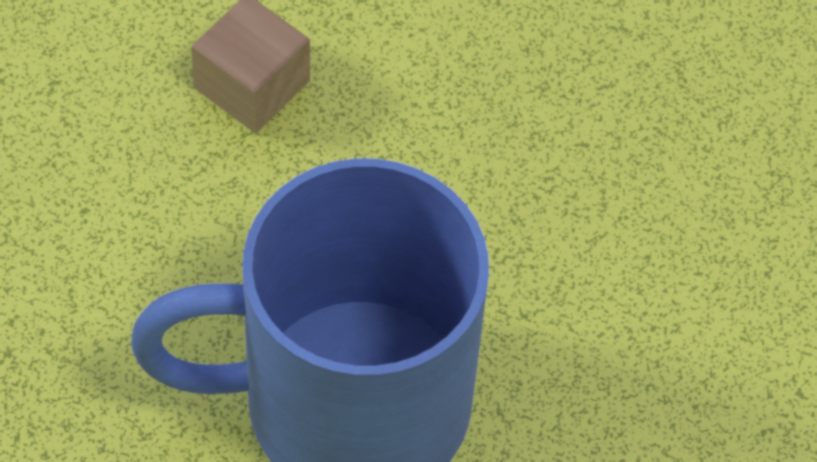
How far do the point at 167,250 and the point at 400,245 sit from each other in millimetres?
97

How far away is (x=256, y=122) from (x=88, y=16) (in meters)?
0.081

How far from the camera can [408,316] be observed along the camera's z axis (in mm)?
929

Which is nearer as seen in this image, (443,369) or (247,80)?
(443,369)

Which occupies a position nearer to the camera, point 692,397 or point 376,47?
point 692,397

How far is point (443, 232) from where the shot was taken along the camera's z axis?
34.10 inches

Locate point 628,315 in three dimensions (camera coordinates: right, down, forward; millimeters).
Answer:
(77, 29, 937)

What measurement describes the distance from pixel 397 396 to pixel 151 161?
174 mm

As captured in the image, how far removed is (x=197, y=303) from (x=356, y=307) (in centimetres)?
10.3

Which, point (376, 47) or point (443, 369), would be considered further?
point (376, 47)

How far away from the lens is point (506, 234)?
0.951 metres

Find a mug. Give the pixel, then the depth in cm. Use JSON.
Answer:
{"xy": [350, 301], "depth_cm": 93.1}

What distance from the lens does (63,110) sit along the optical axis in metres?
0.970

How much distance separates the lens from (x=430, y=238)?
87.7 centimetres

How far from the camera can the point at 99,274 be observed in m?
0.938

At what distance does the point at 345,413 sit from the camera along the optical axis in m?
0.840

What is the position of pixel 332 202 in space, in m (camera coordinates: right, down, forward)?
(-0.024, -0.009, 0.868)

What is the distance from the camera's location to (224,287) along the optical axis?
842mm
